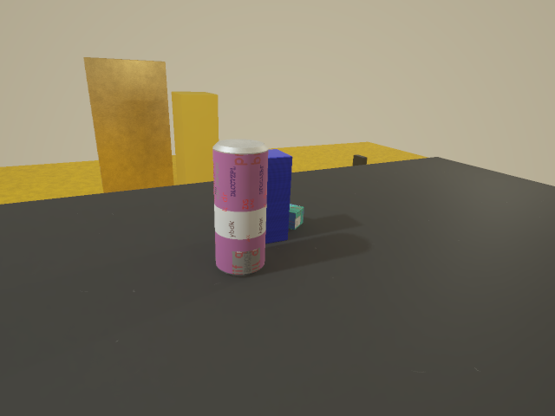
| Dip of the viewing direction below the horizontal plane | 21 degrees |
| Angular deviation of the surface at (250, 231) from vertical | 0 degrees |
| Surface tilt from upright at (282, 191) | 0 degrees |
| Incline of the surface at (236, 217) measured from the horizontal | 90 degrees |
